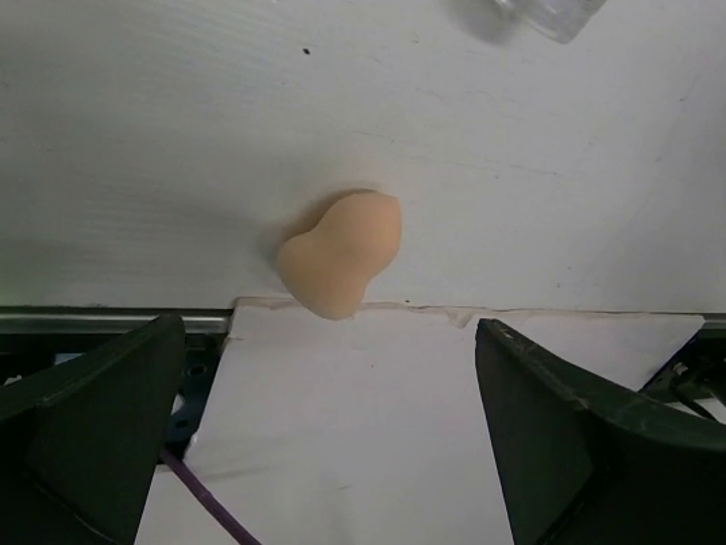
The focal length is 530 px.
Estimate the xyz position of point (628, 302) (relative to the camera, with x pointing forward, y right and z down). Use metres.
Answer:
(0.389, 0.193, 0.022)

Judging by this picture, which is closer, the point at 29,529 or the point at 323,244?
the point at 29,529

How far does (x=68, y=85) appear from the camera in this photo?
157mm

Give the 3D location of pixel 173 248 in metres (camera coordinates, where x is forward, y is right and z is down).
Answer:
(0.209, -0.076, -0.009)

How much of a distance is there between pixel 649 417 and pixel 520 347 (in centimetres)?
4.0

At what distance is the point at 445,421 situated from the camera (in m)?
0.391

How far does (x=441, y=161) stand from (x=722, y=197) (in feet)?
0.746

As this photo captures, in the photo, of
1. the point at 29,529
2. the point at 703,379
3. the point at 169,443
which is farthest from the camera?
the point at 703,379

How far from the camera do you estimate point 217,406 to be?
0.914ft

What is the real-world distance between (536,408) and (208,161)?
0.142 metres

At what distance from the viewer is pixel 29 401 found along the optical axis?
0.275 ft

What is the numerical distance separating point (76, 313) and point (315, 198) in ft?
0.354

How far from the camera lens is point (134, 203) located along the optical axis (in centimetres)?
19.0

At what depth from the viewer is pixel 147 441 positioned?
0.402 feet

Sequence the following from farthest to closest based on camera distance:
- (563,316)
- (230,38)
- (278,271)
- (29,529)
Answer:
1. (563,316)
2. (278,271)
3. (230,38)
4. (29,529)

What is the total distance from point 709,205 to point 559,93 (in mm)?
180

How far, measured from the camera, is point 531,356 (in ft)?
0.366

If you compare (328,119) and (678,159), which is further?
(678,159)

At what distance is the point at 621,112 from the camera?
259 millimetres

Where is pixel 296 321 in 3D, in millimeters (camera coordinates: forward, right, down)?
(260, -33, 24)

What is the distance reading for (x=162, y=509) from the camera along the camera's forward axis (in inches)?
12.69

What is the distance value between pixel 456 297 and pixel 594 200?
0.304 ft

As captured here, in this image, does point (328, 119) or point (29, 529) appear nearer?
point (29, 529)
